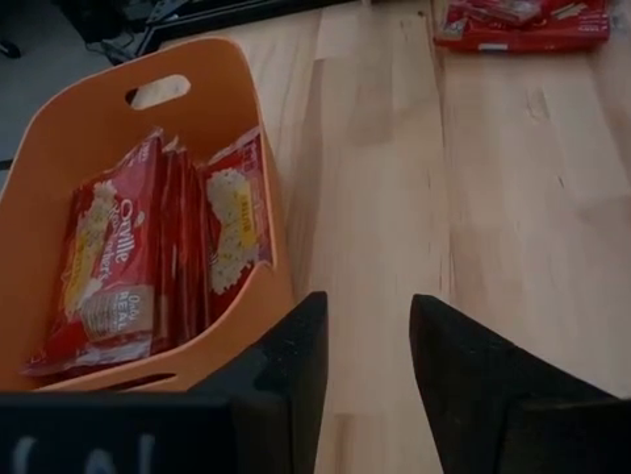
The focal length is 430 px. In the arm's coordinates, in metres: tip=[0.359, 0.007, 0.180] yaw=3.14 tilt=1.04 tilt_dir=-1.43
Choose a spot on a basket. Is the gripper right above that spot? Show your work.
Basket: pixel (87, 127)
Where the gripper would land: (431, 464)
Gap right in the picture: about -0.257 m
Gap up in the picture: about 0.260 m
Picture right, in the arm's axes = (cos(yaw), sin(yaw)) = (cos(3.14), sin(3.14)) = (-1.000, 0.002)
Picture up, in the arm's axes = (-sin(yaw), cos(yaw)) = (-0.002, -1.000)
Move = gap right * picture right + gap up * picture up = -0.257 * (-1.000, 0.002) + 0.260 * (-0.002, -1.000) = (0.256, -0.261) m
New position = tip + move = (0.359, 0.007) + (0.256, -0.261) = (0.615, -0.254) m
Distance to move = sqrt(0.256^2 + (-0.261)^2) = 0.366 m
Lined up (within 0.02 m)? 0.366 >= 0.02, so no
